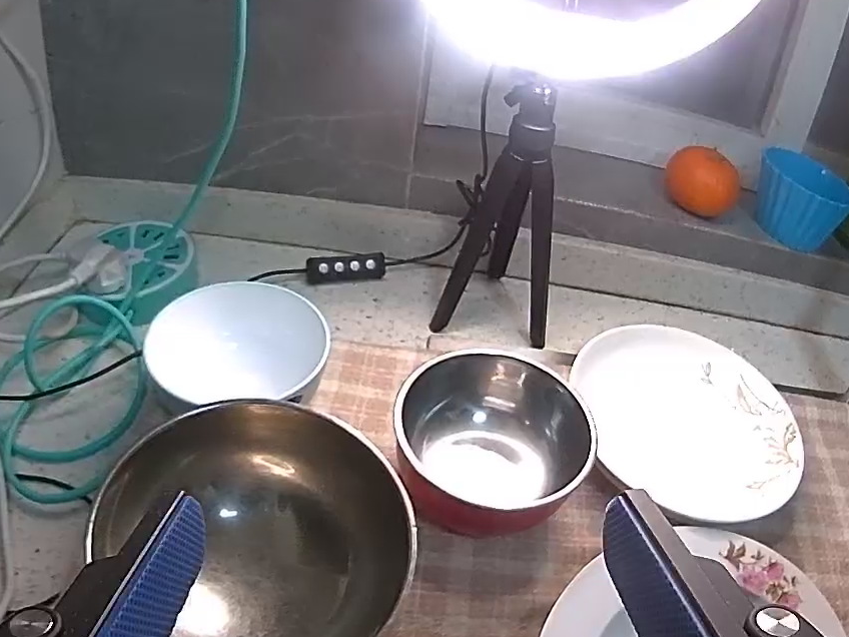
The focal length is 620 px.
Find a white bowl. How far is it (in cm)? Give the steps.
Location: (228, 341)
Endpoints: (144, 351), (329, 336)
Apparent size = √((329 - 144)² + (351 - 336)²) = 186 px
Actual size ≈ 11.1 cm
Depth = focal length · actual size / apparent size = 620 · 11.1 / 186 = 37.0 cm
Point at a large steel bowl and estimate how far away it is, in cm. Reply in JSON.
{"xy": [306, 572], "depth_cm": 27.0}
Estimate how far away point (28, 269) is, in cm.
50.7
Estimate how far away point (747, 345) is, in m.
0.54
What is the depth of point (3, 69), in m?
0.42
